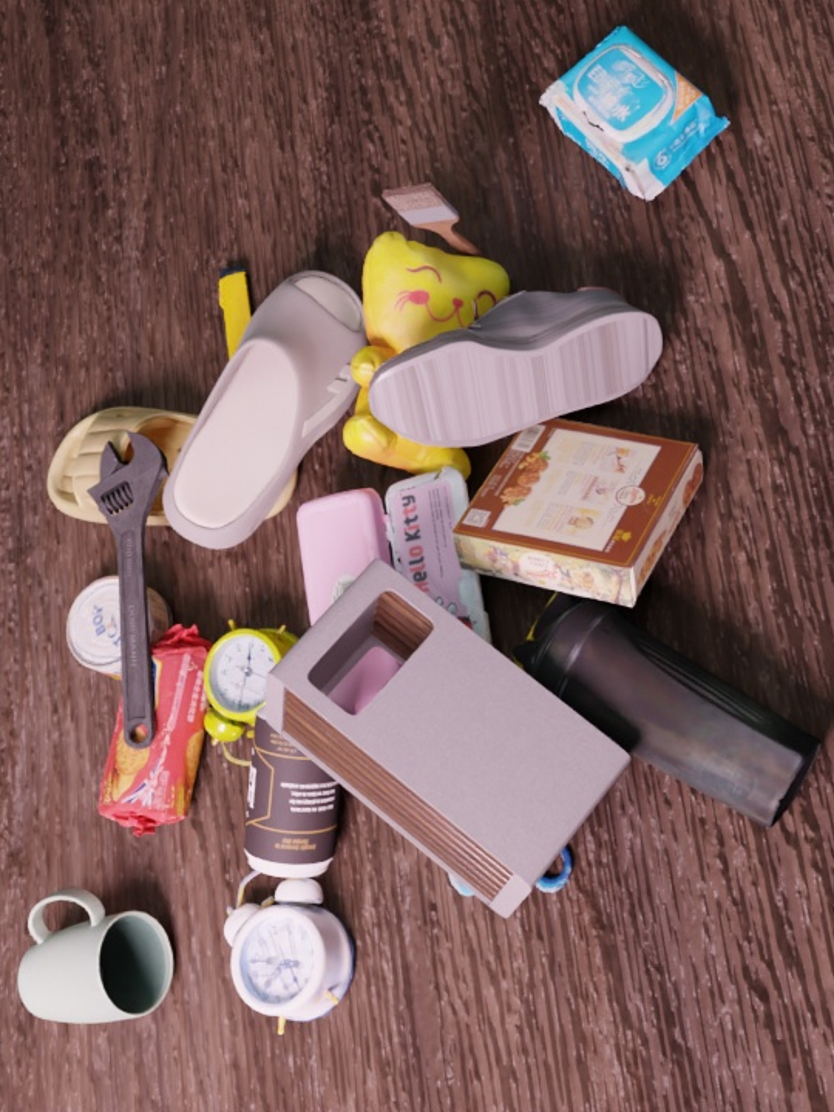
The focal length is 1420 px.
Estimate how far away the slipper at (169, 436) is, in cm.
124.9
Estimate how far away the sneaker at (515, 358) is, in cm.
111.2
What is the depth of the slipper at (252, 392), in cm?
117.6
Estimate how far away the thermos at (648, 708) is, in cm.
101.7
